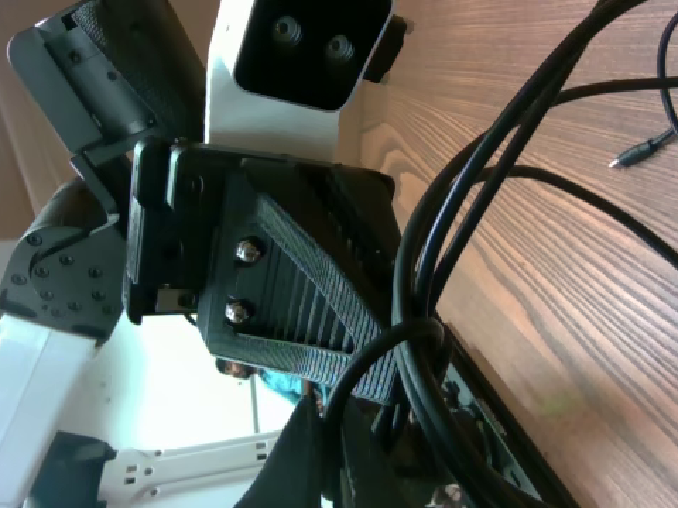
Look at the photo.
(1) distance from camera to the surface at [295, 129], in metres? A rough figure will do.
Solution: It's roughly 0.15 m from the lens.
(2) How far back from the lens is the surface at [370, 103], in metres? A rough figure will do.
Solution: About 0.76 m from the camera.
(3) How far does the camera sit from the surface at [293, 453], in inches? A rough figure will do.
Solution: 3 in, roughly.
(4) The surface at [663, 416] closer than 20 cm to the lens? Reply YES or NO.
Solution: NO
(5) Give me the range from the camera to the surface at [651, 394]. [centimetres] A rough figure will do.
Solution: It's about 28 cm away.
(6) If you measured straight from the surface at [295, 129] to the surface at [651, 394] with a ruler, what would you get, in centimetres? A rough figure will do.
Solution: Somewhere around 27 cm.
